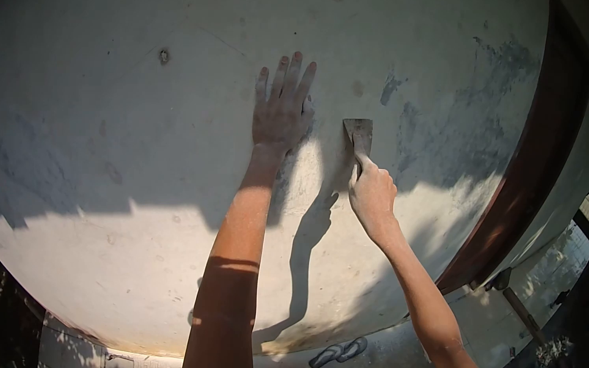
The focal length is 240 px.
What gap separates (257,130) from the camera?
1.273 ft

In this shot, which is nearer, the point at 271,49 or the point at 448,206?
the point at 271,49

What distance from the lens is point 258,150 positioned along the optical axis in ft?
1.249

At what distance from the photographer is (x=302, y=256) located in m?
0.644

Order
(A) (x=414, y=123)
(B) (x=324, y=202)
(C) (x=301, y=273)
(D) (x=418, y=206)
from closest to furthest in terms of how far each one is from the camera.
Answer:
1. (A) (x=414, y=123)
2. (B) (x=324, y=202)
3. (D) (x=418, y=206)
4. (C) (x=301, y=273)

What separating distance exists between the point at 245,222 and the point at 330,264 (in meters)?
0.502

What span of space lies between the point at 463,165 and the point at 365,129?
0.373 m

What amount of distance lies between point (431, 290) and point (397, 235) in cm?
10.4

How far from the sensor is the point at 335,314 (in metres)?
0.980

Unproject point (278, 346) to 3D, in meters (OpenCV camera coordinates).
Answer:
(-0.107, 0.951, 1.191)

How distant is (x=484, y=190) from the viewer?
2.138ft

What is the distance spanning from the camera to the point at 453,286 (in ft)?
5.098

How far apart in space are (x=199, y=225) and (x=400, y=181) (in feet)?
1.589

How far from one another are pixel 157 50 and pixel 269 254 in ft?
1.737

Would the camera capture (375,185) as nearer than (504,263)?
Yes

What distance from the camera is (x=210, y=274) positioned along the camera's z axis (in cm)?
20.8

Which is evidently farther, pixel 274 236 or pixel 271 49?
pixel 274 236

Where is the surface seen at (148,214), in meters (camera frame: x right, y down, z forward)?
(-0.329, 0.067, 0.470)

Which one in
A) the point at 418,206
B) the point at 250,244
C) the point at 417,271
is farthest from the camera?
the point at 418,206

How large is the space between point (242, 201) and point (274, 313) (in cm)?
74.2

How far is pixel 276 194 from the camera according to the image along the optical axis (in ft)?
1.630

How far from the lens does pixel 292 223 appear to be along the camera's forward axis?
55.8cm

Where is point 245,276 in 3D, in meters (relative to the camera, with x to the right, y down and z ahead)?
(-0.049, 0.090, 0.222)
